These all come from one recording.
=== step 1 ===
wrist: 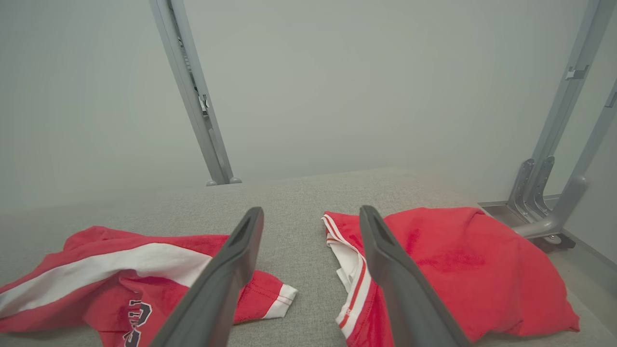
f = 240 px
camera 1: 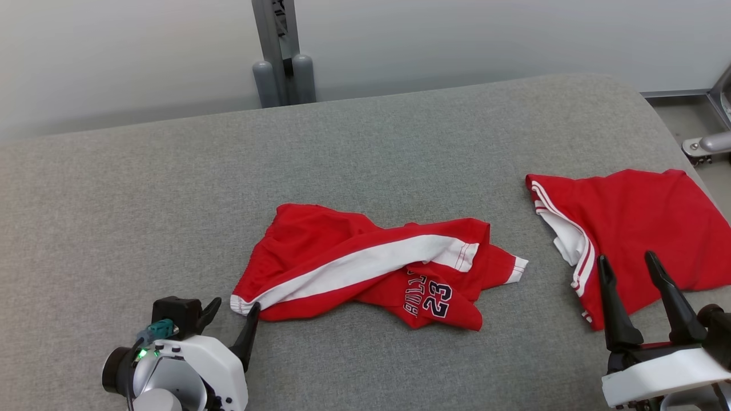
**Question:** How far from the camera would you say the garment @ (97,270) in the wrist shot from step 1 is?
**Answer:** about 21.0cm

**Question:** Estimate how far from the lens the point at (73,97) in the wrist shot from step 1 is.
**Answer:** about 65.2cm

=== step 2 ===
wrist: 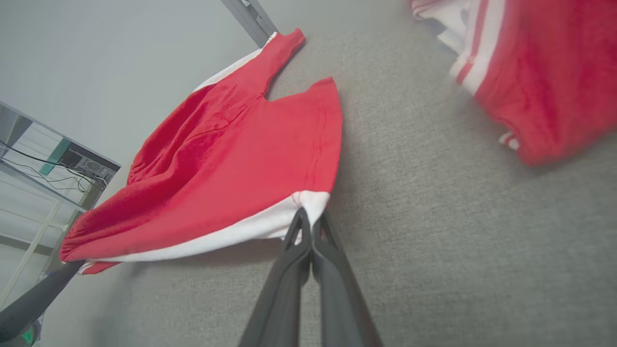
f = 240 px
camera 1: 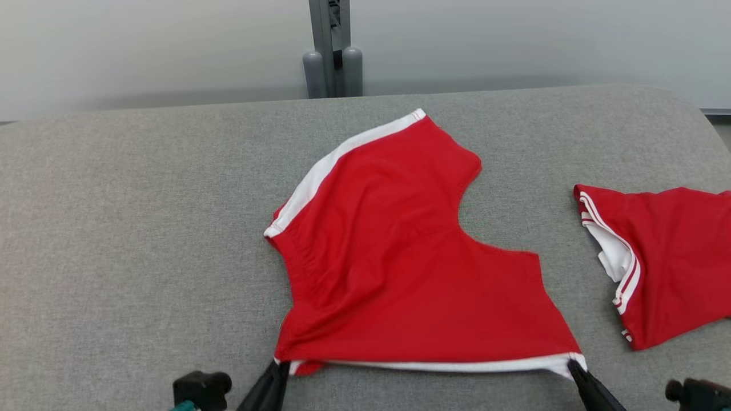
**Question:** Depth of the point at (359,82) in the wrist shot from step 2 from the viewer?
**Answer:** about 20.9cm

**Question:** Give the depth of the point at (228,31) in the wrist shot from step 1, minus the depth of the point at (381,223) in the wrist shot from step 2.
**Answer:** 46.6cm

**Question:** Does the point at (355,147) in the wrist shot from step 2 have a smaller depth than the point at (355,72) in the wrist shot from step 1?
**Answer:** yep

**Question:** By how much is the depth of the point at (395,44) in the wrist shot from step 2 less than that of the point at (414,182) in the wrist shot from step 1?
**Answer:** 19.6cm

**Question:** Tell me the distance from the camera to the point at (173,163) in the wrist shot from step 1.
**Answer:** about 75.1cm

